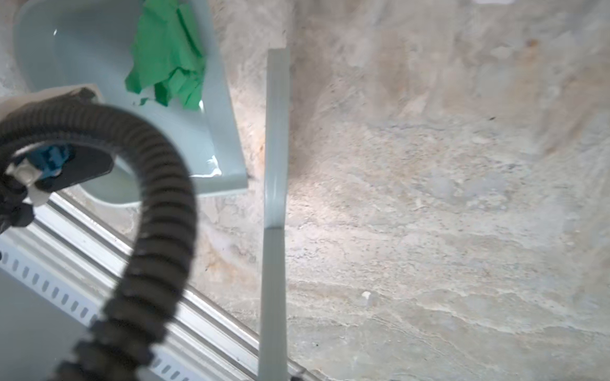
From where the picture was taken, the surface at (407, 274) is about 254 millimeters away.
The green scrap at pixel (167, 52) has a depth from the camera of 187 millimeters.
In camera coordinates, the dustpan at pixel (82, 42) has a depth of 208 millimeters.
Of the surface at (15, 285) and the surface at (589, 355), the one farther from the camera is the surface at (15, 285).
The estimated distance from the surface at (131, 66) to the green scrap at pixel (167, 52) is 41 millimeters.
The surface at (101, 207) appears at a camera distance of 265 millimeters.
In the real scene, the dustpan at pixel (82, 42) and the surface at (371, 62) are separated by 176 millimeters, point to point.
